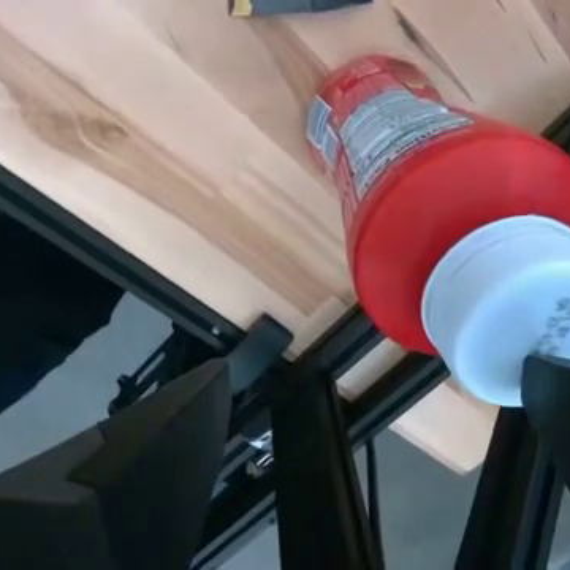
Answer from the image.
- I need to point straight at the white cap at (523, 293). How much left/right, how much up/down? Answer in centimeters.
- 3 centimeters to the right; 2 centimeters up
